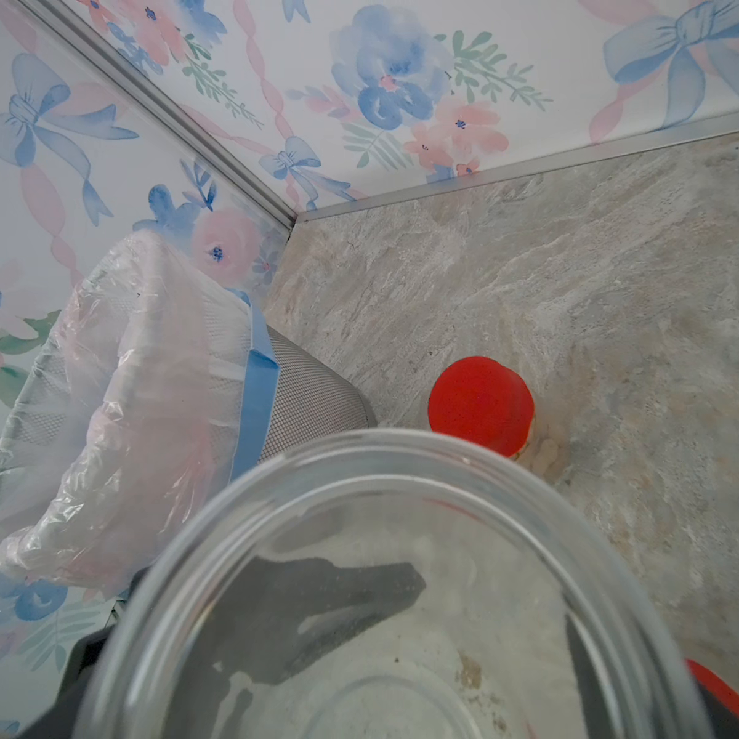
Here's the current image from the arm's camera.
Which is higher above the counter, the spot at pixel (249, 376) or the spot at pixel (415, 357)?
The spot at pixel (249, 376).
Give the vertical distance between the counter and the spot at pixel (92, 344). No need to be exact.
Roughly 25 cm.
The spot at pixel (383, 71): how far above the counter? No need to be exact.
Roughly 15 cm.
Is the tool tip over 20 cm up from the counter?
Yes.
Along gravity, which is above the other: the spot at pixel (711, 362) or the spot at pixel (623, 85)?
The spot at pixel (623, 85).
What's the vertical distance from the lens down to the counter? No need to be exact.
Roughly 37 cm.
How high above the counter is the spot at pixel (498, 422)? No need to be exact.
Roughly 13 cm.
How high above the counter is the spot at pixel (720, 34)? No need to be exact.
Roughly 6 cm.
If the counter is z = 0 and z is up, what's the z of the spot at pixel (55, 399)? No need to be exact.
Roughly 26 cm.
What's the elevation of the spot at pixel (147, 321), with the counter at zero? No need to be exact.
Roughly 28 cm.
